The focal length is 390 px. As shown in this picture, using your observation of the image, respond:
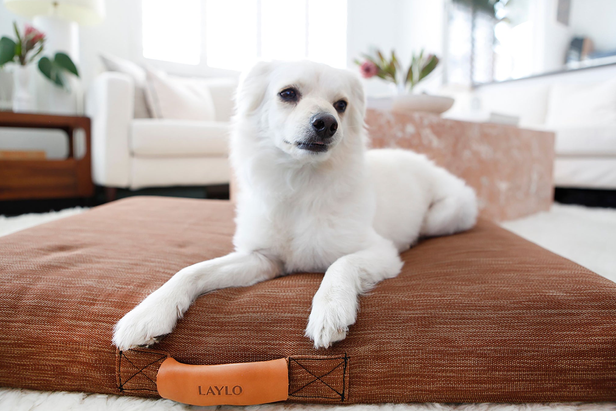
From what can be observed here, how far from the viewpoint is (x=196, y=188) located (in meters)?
4.48

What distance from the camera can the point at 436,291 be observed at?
1.15m

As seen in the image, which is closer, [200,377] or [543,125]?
[200,377]

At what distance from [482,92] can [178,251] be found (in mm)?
6833

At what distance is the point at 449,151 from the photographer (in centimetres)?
279

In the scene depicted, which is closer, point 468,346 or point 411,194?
point 468,346

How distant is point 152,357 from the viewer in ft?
3.18

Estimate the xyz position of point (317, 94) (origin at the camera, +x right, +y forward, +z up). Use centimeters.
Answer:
(4, 141, 40)

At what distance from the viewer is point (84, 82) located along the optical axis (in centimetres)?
552

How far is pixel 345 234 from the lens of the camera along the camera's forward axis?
135cm

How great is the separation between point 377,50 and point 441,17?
204 inches

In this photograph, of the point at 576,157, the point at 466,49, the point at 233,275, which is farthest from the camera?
the point at 466,49

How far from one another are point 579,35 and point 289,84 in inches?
243

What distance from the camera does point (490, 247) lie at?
159 centimetres

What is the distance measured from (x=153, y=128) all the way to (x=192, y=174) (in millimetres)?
623

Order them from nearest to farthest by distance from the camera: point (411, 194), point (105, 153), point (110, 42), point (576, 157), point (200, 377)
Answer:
1. point (200, 377)
2. point (411, 194)
3. point (105, 153)
4. point (576, 157)
5. point (110, 42)

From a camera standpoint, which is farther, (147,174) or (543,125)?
(543,125)

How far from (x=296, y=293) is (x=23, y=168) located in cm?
363

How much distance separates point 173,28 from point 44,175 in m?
3.80

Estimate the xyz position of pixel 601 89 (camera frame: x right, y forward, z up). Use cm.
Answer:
(378, 505, 149)

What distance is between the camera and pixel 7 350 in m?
1.03

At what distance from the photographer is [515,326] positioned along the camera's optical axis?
1018 millimetres

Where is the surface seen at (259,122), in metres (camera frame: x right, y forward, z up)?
(-0.19, 1.50, 0.32)
